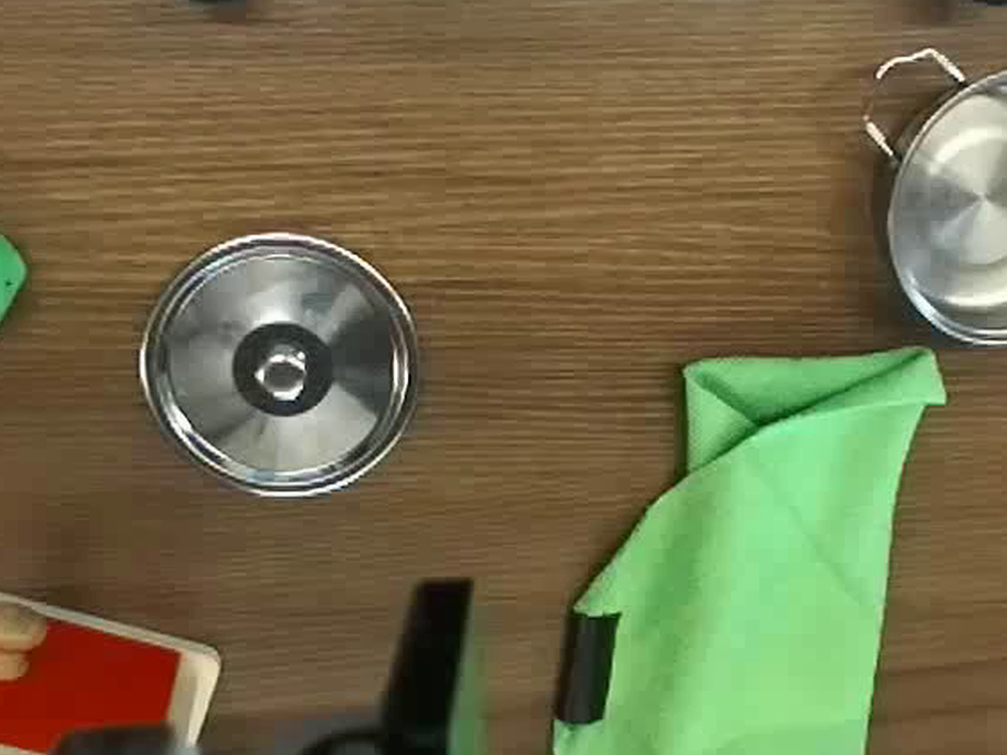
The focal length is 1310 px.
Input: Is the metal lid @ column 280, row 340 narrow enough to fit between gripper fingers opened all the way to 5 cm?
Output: no
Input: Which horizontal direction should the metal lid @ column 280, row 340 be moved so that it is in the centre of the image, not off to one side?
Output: right
